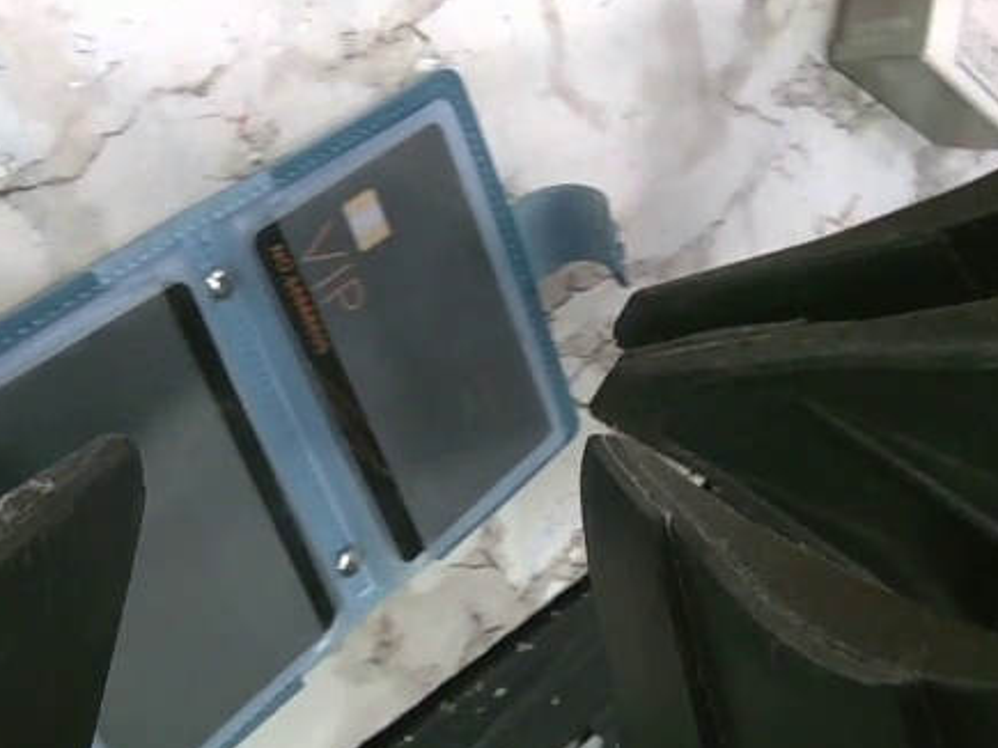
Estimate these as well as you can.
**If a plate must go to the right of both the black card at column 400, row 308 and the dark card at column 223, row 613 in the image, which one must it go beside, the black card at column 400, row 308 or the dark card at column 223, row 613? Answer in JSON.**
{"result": "the black card"}

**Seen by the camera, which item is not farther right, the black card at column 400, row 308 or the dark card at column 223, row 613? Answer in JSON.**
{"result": "the dark card"}

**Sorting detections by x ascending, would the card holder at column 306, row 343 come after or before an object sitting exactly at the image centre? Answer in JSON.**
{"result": "before"}

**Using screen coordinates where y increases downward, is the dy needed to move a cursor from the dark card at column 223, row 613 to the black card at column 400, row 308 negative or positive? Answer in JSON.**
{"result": "negative"}

